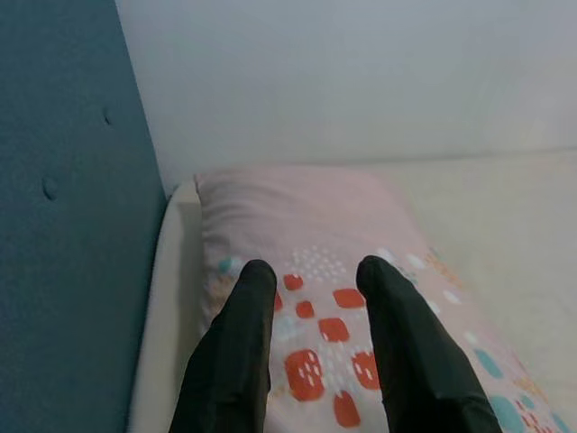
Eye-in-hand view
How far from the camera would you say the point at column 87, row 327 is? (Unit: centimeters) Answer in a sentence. Seen from the camera, the point at column 87, row 327 lies at a depth of 38.8 centimeters.
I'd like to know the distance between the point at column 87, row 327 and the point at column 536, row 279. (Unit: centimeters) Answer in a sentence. The 3D distance between the point at column 87, row 327 and the point at column 536, row 279 comes to 66.1 centimeters.
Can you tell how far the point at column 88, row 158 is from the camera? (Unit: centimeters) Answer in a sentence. The z-distance from the camera to the point at column 88, row 158 is 44.2 centimeters.
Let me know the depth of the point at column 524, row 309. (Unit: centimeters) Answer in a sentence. Measured from the camera, the point at column 524, row 309 is 55.4 centimeters away.
